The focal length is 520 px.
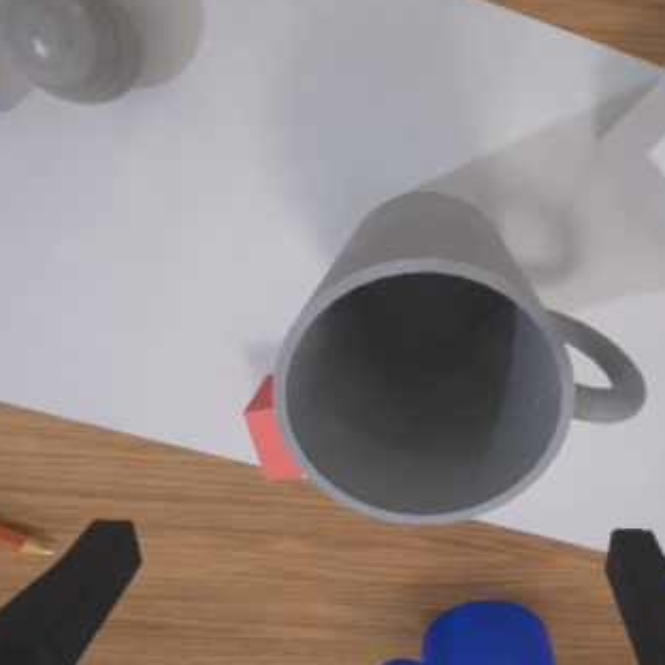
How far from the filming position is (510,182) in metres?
0.198

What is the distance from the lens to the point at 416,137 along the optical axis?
7.82 inches

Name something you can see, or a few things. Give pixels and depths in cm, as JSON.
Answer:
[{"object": "ball", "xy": [71, 37], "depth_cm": 17.3}, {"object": "mug", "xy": [435, 369], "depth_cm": 20.7}]

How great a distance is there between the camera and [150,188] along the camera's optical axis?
0.744 feet

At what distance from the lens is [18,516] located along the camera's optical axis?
30.9cm

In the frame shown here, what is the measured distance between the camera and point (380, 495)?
13.9 cm

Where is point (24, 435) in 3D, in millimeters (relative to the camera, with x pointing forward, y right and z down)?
(287, -141, 48)

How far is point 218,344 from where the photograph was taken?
0.819 ft

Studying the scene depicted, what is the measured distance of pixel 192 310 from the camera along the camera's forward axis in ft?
0.804

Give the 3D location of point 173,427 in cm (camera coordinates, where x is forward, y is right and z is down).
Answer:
(27.1, -7.1, 4.4)

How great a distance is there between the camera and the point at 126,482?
290 millimetres
